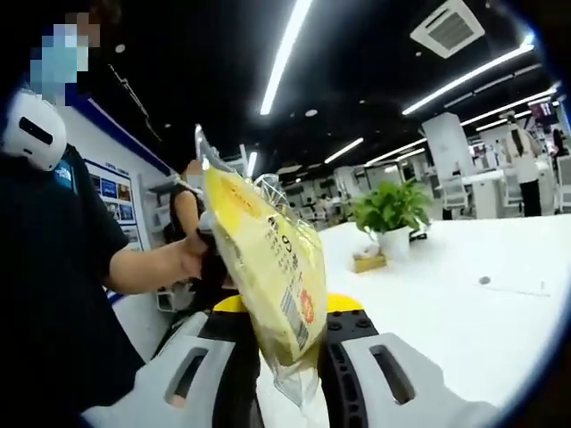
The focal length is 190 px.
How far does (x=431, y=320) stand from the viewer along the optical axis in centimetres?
27.1

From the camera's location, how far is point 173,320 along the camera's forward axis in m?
1.714

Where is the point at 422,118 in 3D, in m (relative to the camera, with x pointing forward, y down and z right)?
(3.719, -2.552, 3.724)

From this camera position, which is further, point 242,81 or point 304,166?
point 304,166

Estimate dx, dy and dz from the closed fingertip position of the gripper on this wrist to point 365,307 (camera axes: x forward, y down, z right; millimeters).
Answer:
(320, 215, 209)

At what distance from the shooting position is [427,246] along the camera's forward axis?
0.648m

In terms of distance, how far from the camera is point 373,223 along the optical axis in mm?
708

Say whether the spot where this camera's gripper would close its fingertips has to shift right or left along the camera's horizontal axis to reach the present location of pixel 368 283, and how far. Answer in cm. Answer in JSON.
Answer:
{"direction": "right", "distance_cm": 27.3}

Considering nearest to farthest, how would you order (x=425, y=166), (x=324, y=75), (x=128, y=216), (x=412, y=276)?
(x=412, y=276), (x=128, y=216), (x=324, y=75), (x=425, y=166)

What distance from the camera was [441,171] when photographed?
3659 mm

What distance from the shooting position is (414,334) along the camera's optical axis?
0.261 m

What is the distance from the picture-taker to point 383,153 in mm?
4703

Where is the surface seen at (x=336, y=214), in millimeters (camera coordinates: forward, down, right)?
(5183, 98, 1405)

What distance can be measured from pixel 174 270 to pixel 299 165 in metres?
5.363

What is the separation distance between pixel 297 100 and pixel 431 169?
12.798 ft

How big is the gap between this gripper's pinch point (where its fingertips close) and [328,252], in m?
1.020

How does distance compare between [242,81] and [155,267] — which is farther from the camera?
[242,81]

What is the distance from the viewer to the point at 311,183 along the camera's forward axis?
5360 millimetres

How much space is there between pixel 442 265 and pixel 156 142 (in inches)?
149.75

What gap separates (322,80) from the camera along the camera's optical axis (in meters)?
2.387

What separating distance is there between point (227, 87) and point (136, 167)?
5.452 ft

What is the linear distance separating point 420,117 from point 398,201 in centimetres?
510.7

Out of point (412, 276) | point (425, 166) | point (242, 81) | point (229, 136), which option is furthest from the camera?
point (425, 166)

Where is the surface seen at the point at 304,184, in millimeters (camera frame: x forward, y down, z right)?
(5417, -778, 518)

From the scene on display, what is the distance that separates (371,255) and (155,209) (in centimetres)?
271.4

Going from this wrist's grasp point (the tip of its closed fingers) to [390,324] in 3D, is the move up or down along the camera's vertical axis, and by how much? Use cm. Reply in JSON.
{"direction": "down", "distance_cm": 20.9}

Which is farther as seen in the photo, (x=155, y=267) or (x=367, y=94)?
(x=367, y=94)
